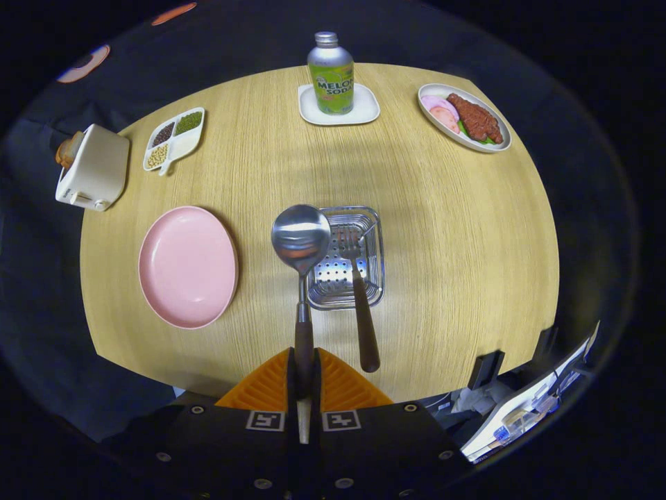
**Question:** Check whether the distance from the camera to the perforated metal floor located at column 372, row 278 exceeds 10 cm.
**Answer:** yes

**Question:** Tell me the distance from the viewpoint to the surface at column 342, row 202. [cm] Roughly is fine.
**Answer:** 31 cm

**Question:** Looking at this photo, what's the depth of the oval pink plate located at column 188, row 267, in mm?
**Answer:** 304 mm

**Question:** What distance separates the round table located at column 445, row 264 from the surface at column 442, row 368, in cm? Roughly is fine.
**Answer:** 18 cm

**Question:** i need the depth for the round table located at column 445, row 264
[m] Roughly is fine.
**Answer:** 0.29 m

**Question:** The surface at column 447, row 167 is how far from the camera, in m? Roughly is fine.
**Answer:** 0.30 m

